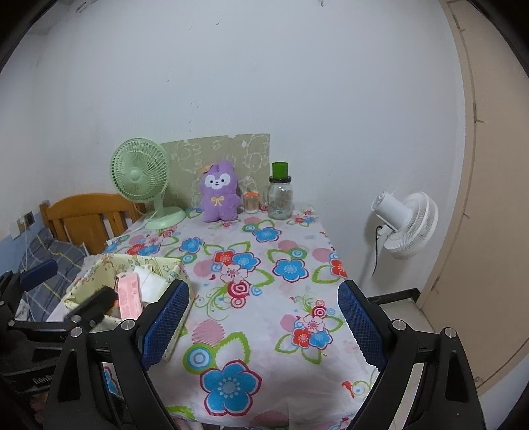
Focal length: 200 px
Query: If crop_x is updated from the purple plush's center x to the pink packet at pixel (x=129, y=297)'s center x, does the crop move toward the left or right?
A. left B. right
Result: A. left
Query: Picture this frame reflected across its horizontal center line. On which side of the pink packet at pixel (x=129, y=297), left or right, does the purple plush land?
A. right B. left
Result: A. right
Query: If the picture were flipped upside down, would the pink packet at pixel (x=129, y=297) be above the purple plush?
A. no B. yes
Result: B. yes
